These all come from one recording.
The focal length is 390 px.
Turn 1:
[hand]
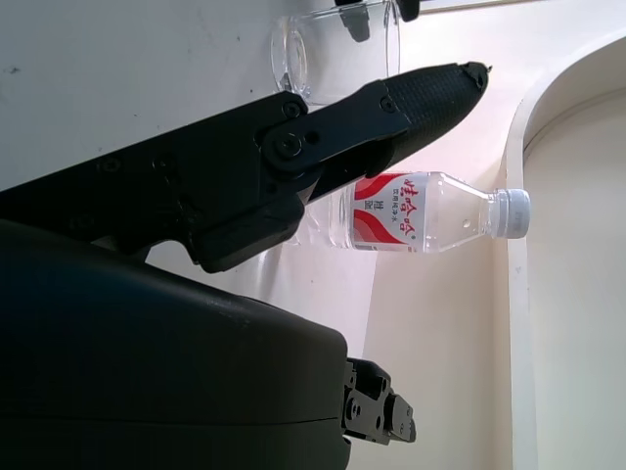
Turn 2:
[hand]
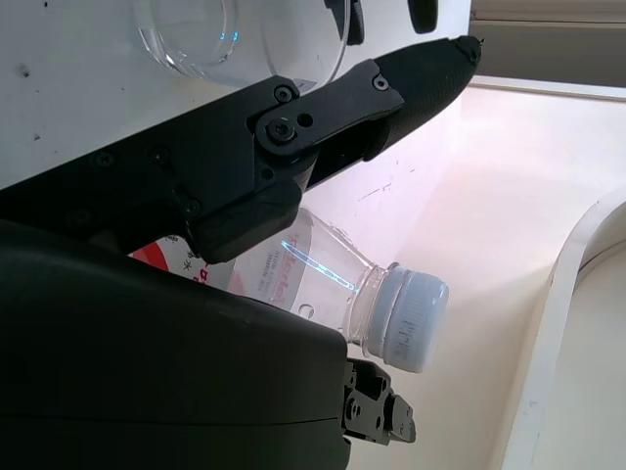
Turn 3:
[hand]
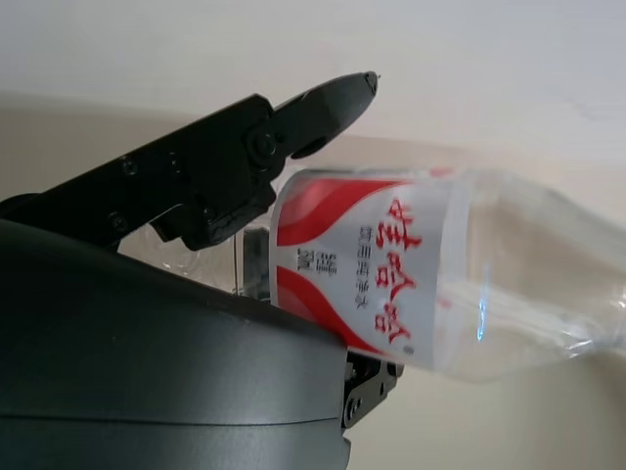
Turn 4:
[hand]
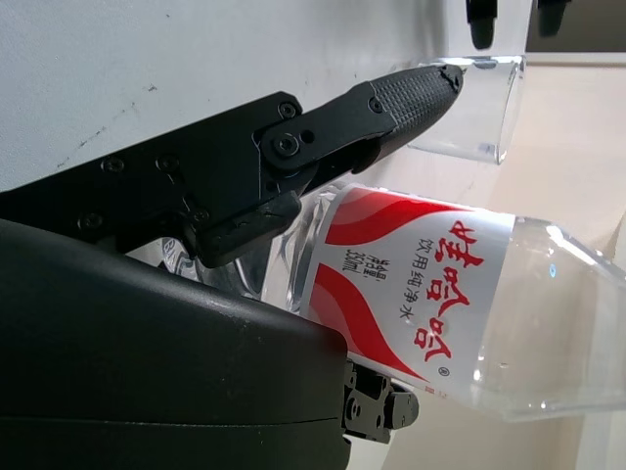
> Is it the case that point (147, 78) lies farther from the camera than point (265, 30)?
No.
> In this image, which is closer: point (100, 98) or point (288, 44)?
point (100, 98)
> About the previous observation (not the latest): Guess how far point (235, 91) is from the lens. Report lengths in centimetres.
30.4
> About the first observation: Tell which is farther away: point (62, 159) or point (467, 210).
point (467, 210)
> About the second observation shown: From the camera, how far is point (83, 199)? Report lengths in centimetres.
6.8
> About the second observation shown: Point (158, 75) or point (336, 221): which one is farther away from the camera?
point (336, 221)
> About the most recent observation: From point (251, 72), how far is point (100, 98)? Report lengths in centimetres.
6.4
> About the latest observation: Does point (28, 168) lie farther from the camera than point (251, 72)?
No.
